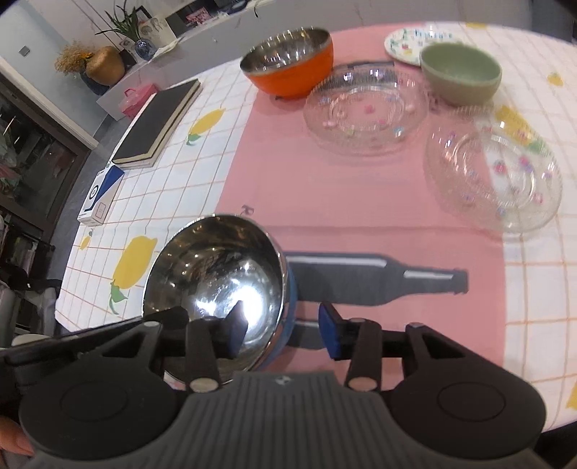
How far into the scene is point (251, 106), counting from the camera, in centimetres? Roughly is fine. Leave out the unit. 37
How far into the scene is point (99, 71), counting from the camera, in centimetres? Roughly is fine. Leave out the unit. 136
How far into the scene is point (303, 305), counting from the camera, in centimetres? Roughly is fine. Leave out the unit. 22
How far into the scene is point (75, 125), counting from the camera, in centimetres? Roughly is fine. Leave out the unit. 166
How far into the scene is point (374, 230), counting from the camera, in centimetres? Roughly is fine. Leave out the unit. 22
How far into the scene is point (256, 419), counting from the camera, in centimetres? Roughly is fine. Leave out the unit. 4
